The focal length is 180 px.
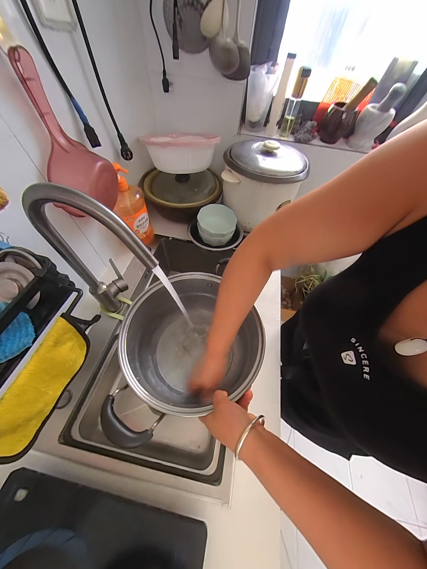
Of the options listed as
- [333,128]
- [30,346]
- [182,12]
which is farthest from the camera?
[333,128]

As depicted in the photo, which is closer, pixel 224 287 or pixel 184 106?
pixel 224 287

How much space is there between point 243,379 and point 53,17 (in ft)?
2.63

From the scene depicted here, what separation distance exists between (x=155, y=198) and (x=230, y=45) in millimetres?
478

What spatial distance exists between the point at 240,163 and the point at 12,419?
754mm

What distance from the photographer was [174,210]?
2.198 feet

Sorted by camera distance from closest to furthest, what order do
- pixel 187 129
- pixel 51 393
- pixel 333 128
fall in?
pixel 51 393, pixel 333 128, pixel 187 129

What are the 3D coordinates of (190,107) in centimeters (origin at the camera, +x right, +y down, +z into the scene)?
(-9.2, -70.2, 71.5)

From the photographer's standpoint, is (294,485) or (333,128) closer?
(294,485)

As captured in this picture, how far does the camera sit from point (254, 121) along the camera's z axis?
0.74 metres

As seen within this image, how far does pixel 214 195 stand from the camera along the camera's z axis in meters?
0.69

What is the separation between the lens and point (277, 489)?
0.22 meters

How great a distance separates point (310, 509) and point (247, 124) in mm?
1057

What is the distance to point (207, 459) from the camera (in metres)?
0.43

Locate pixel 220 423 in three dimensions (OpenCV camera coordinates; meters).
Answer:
(0.010, 0.208, 0.271)

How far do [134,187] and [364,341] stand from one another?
668mm

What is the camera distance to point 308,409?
19.44 inches

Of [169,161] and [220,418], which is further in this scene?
[169,161]

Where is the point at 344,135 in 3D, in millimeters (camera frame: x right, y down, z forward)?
(523, -597, 720)

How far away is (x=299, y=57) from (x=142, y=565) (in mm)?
1378

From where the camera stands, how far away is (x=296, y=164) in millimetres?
637

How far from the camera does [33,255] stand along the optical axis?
0.30m

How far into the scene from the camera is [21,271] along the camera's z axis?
0.955 ft
